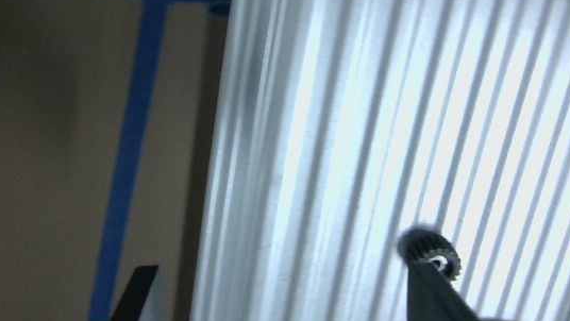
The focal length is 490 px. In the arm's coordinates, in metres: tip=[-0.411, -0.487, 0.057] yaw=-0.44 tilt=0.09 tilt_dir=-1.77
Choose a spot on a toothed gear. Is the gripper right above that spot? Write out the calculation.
Toothed gear: pixel (426, 246)
Where the gripper would land: (269, 206)
Error right in the picture ≈ 0.071 m
Error up in the picture ≈ -0.020 m
Picture right, in the arm's axes = (cos(yaw), sin(yaw)) = (cos(-0.44), sin(-0.44)) = (0.905, -0.426)
Picture up, in the arm's axes = (-sin(yaw), cos(yaw)) = (0.426, 0.905)
Move = error right * picture right + error up * picture up = 0.071 * (0.905, -0.426) + (-0.020) * (0.426, 0.905) = (0.056, -0.048) m
New position = tip + move = (-0.411, -0.487) + (0.056, -0.048) = (-0.355, -0.535) m
Length of the move = sqrt(0.056^2 + (-0.048)^2) = 0.074 m
Lined up (within 0.02 m)? 0.074 >= 0.02, so no
